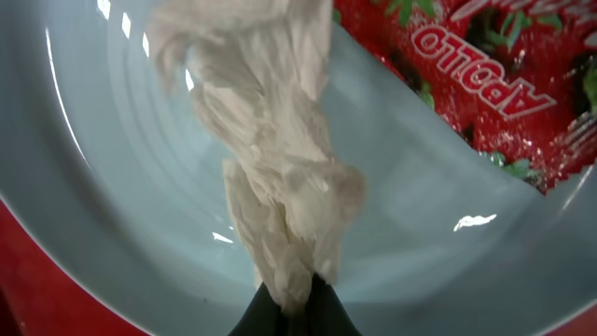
the plate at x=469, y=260 left-right relation to gripper: right
